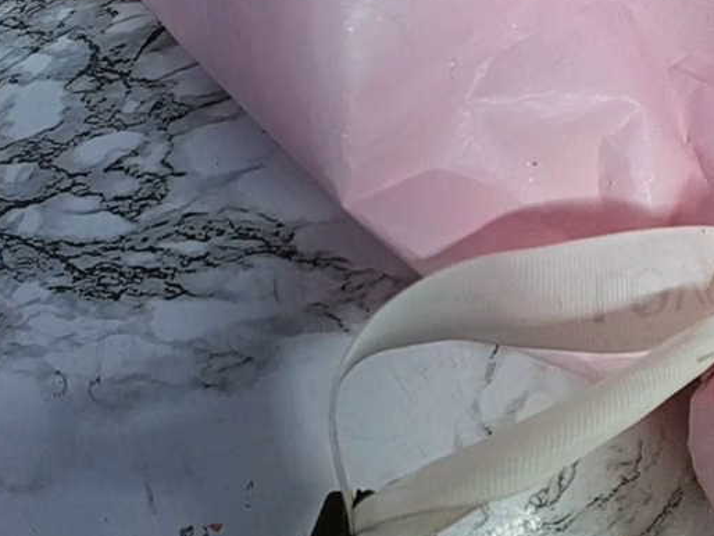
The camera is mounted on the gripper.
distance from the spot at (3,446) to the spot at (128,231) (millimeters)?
68 millimeters

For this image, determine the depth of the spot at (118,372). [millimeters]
104 millimeters

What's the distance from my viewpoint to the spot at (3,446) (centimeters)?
9.2 centimeters

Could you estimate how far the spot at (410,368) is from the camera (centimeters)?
11.8 centimeters

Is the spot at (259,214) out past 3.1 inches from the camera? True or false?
True

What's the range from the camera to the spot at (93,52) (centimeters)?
12.2 centimeters

